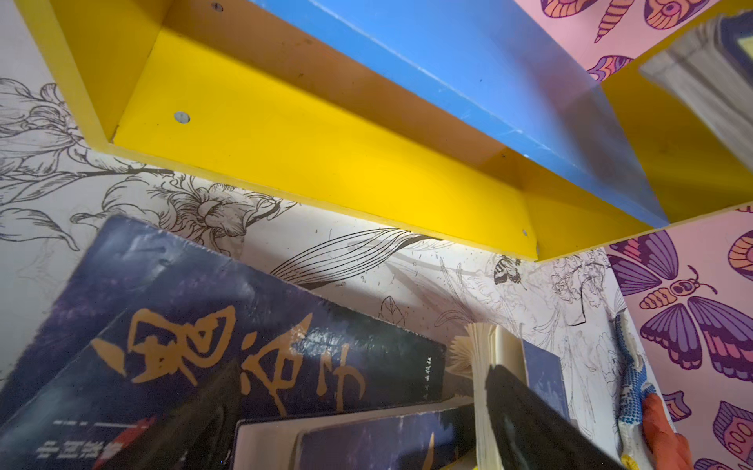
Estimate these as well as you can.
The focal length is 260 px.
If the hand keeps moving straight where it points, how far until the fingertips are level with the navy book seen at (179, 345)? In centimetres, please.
1.9 centimetres

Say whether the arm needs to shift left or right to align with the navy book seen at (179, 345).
left

